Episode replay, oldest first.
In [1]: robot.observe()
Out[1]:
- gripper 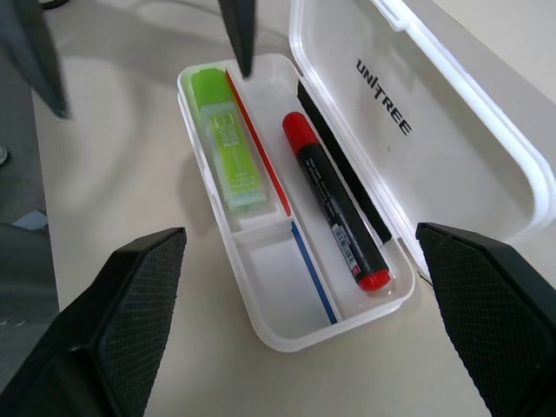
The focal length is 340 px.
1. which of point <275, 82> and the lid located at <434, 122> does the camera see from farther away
point <275, 82>
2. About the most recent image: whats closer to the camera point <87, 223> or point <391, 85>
point <391, 85>
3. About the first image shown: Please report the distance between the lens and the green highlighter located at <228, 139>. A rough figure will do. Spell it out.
two hundred ten millimetres
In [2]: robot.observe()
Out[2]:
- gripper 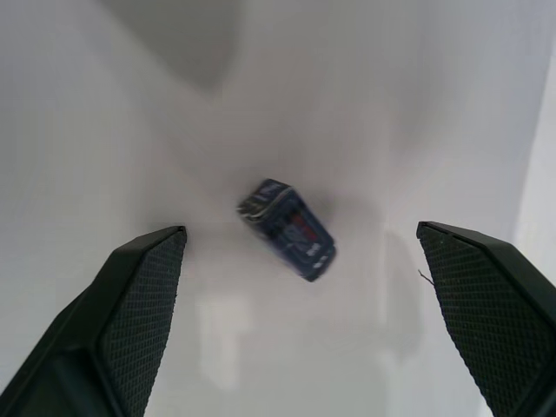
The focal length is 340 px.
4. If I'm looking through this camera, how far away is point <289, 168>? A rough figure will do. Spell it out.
one hundred nineteen millimetres
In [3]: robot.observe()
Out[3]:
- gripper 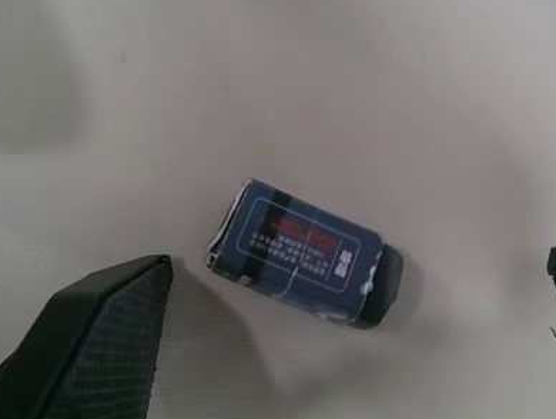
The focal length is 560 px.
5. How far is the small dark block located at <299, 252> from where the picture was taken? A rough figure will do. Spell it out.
one hundred millimetres
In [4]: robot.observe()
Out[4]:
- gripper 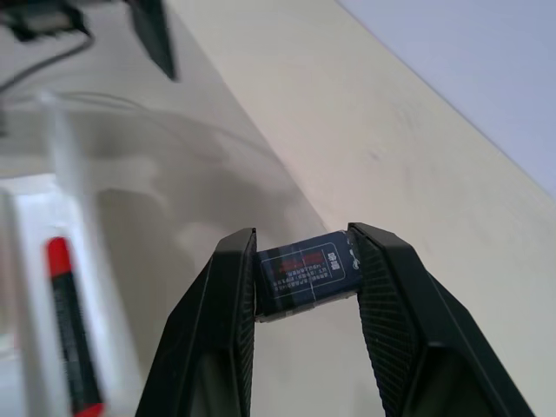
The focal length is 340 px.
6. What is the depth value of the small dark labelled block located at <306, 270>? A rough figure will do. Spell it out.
ninety millimetres
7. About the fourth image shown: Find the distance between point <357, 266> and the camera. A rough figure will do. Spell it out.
ninety-two millimetres
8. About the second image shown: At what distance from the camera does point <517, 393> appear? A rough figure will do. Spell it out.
sixty-three millimetres
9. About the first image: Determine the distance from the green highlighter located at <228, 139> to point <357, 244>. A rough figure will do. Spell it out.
ninety-nine millimetres
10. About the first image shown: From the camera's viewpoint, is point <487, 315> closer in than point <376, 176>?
yes
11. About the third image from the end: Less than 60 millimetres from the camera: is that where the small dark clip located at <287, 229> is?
no
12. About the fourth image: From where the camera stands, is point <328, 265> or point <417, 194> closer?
point <328, 265>
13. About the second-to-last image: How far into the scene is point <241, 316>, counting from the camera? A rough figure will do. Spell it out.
one hundred eight millimetres
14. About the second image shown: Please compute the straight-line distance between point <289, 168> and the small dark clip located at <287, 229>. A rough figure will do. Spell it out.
twenty-five millimetres
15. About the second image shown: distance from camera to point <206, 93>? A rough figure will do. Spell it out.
one hundred three millimetres
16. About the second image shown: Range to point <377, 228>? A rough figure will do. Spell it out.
one hundred thirty-seven millimetres
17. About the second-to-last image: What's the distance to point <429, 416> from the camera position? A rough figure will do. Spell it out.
one hundred ten millimetres
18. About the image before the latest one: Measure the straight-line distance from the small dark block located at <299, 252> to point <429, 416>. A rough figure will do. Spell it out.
forty-five millimetres
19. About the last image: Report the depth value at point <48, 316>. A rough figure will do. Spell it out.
two hundred twenty-eight millimetres
